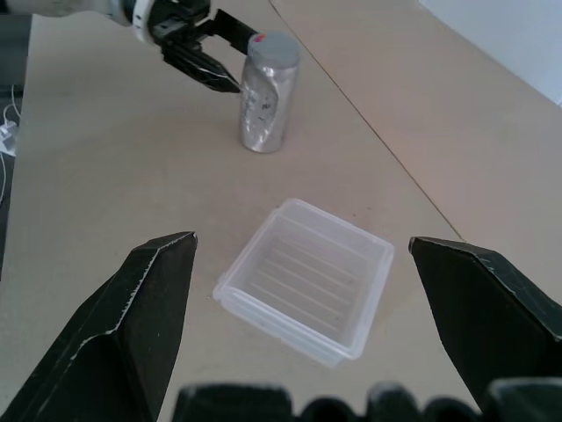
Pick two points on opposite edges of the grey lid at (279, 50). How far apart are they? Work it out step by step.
True size ~ 4.8 cm
Edge pixels: (248, 50), (299, 50)
Size in the image = 299 - 248 = 51 px
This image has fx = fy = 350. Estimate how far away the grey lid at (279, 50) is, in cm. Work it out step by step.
Distance = focal length * true size / size in the image = 350 * 4.8 / 51 = 32.9 cm
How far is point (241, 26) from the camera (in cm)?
33.4
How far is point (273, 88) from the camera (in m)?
0.321
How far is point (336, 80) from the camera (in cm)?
51.9
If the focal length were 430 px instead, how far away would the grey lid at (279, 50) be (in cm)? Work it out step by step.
Distance = focal length * true size / size in the image = 430 * 4.8 / 51 = 40.5 cm
